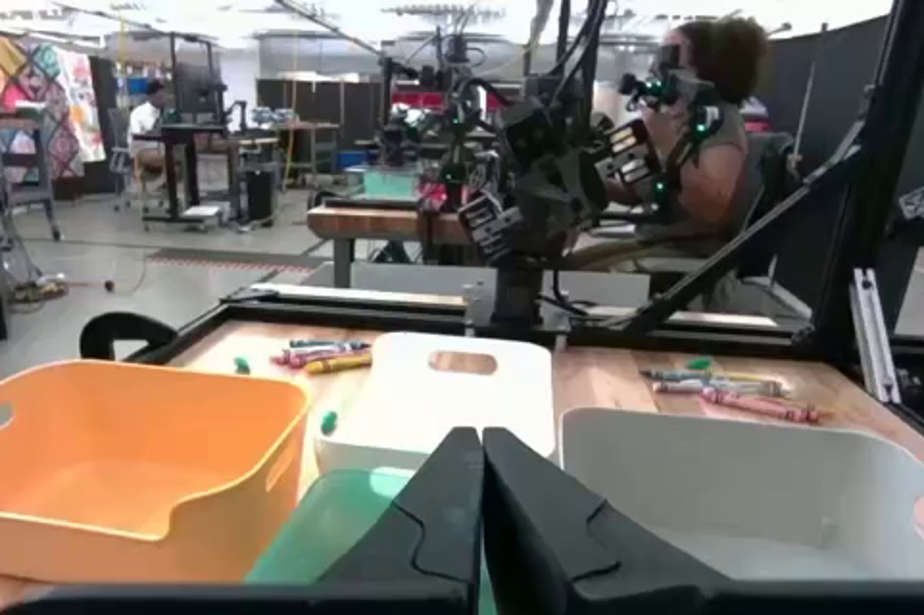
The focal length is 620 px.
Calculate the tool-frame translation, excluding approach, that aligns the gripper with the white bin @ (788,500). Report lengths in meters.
0.219 m right / 0.168 m down
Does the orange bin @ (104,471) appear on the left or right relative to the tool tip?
left
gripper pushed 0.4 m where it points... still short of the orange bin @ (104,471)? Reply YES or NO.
NO
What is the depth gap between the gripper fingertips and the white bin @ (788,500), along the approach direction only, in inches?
9.5 in
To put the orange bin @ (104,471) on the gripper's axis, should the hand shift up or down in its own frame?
down
